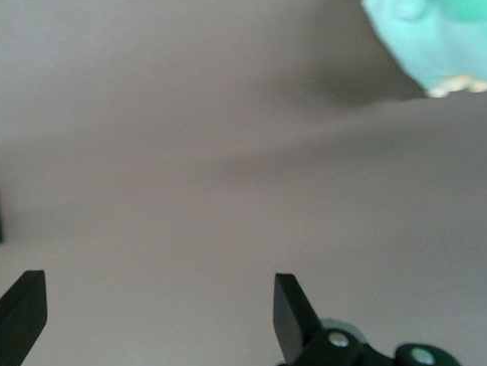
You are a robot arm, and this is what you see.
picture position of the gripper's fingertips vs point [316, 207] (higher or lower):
Lower.
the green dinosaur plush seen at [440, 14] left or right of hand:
Right.
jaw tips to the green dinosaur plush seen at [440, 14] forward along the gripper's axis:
0.130 meters.
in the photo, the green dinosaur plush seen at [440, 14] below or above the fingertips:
Above.
